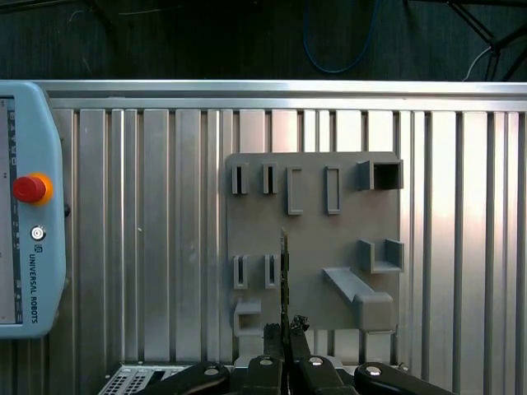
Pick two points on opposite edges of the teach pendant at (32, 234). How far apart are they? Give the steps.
Real size ≈ 28.7 cm
Edges: (32, 84), (32, 337)
Size in the image = 337 - 84 = 253 px
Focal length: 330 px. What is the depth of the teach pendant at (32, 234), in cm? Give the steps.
Depth = focal length · real size / size in the image = 330 · 28.7 / 253 = 37.4 cm
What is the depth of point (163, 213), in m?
0.401
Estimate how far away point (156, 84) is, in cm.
39.8
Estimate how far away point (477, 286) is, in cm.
40.2
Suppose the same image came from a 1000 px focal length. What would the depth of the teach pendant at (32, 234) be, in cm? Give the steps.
Depth = focal length · real size / size in the image = 1000 · 28.7 / 253 = 113.4 cm
